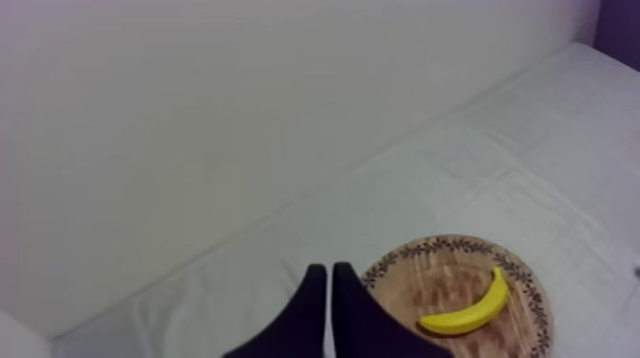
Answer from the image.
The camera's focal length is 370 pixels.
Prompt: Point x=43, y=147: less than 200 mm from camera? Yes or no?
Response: No.

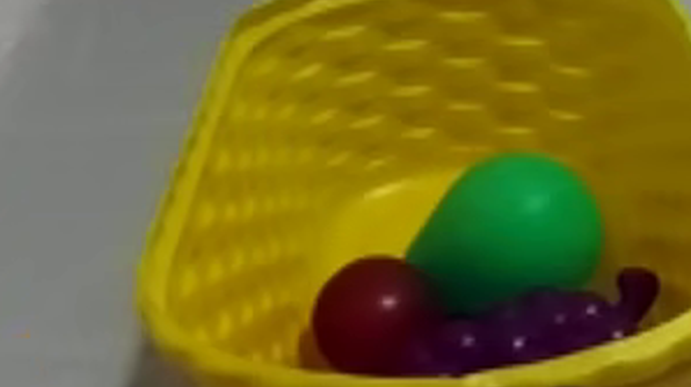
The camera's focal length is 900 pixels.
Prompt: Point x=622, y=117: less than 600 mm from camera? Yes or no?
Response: Yes.

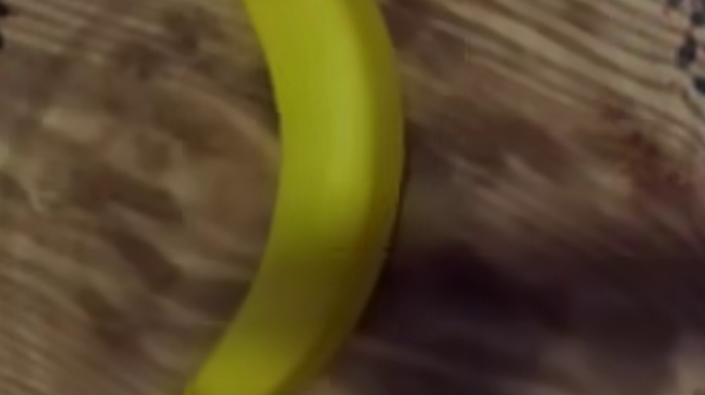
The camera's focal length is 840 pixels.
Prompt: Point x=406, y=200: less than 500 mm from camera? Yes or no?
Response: Yes.

